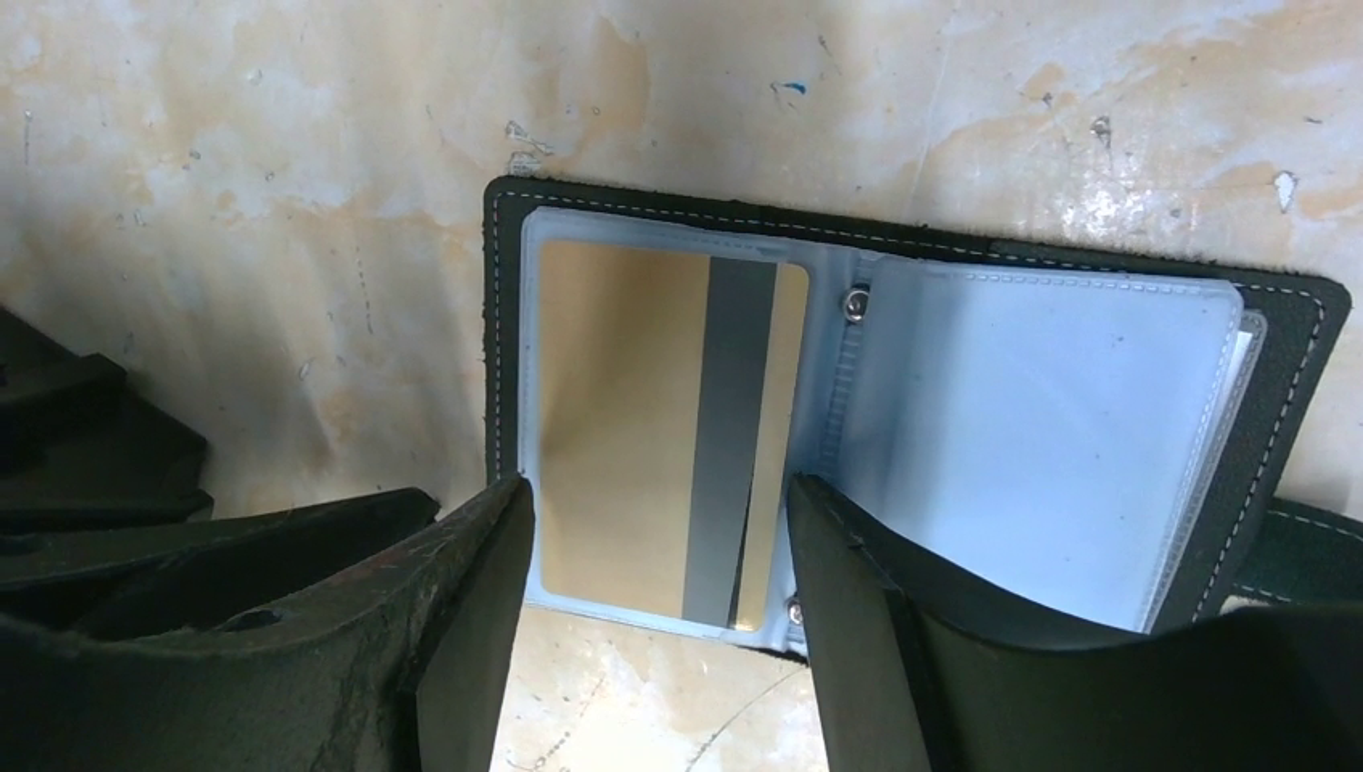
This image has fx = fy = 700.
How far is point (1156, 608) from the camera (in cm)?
13.3
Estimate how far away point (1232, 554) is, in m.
0.129
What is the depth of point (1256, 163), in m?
0.114
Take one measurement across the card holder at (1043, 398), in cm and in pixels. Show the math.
True span: about 15.7 cm
Edge pixels: (489, 391), (1270, 493)
Span in the image = sqrt((1270 - 489)^2 + (493 - 391)^2) = 788 px
